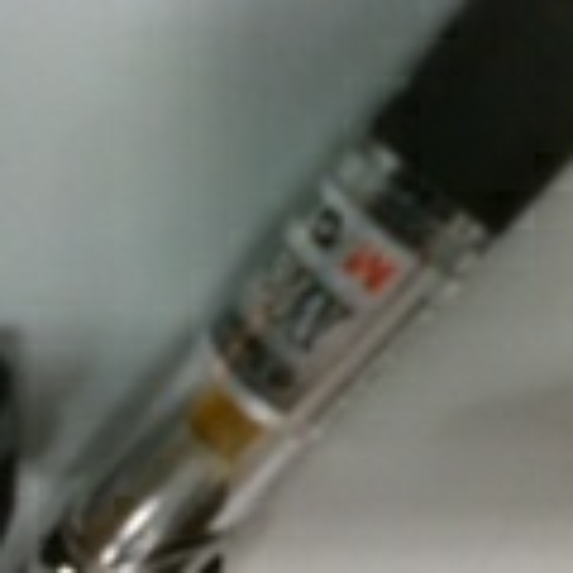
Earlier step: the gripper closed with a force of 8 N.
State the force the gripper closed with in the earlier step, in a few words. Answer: 8 N
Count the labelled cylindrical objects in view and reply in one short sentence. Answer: There is one labelled cylindrical object.
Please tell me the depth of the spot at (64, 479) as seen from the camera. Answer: 2.6 inches.
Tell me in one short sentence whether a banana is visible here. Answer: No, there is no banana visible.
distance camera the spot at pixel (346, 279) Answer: 1.9 inches.
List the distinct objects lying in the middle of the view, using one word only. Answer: Tube
